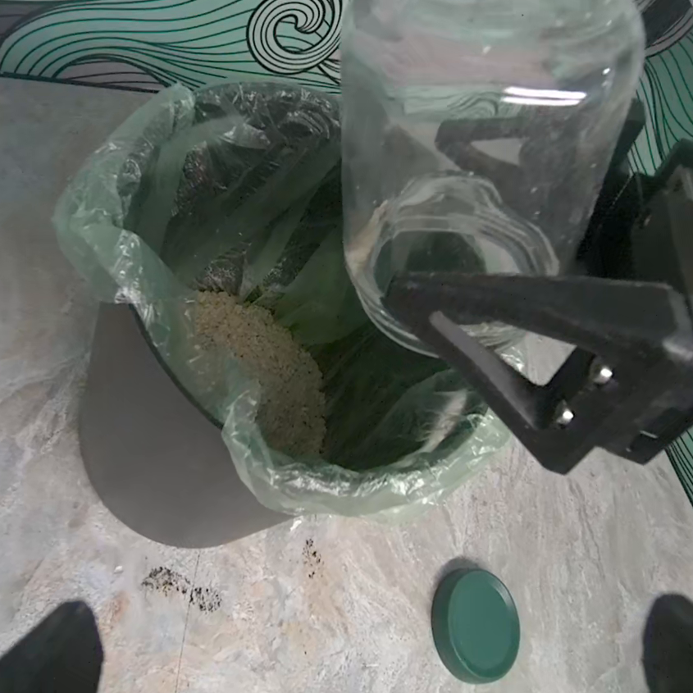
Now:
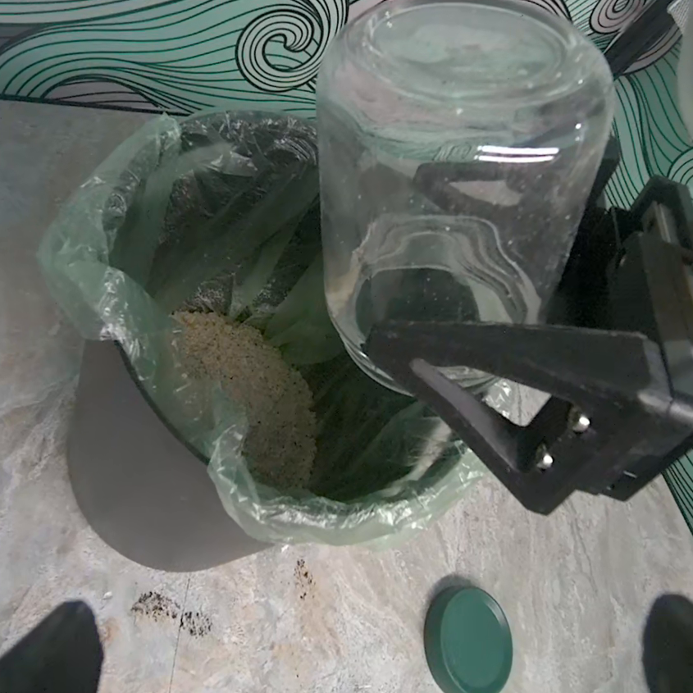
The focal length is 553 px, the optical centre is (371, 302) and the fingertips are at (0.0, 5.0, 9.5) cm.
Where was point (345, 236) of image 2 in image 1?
[367, 187]
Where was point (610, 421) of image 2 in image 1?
[633, 372]
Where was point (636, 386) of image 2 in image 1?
[661, 334]
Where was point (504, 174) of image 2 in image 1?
[528, 123]
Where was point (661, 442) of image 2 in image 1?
[685, 393]
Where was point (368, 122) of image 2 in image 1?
[396, 66]
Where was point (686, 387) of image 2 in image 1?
out of view
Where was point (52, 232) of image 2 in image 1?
[67, 196]
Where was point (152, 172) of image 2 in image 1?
[165, 141]
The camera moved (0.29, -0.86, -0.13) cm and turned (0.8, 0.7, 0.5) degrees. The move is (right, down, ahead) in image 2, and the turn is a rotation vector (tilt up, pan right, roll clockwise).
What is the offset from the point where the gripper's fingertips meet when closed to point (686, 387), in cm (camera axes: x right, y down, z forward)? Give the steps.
In image 1: out of view, so can't triangulate
Estimated depth ~ 14.9 cm
Right of the camera ~ 8.5 cm
Down from the camera ~ 2.1 cm
From the fingertips = (right, down, depth) - fingertips = (8.5, 2.1, 14.9) - (0.0, 5.0, 9.5) = (8.5, -2.9, 5.4) cm
Would closing now pinch that exact spot? no
